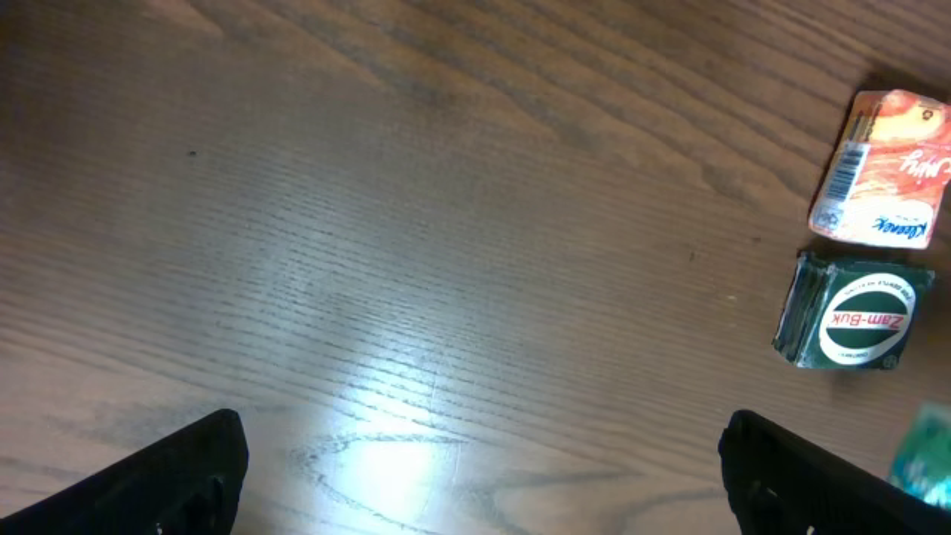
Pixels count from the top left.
1. How far would the fingers have to move in a straight line to touch the orange pack? No need to be exact.
About 257 millimetres
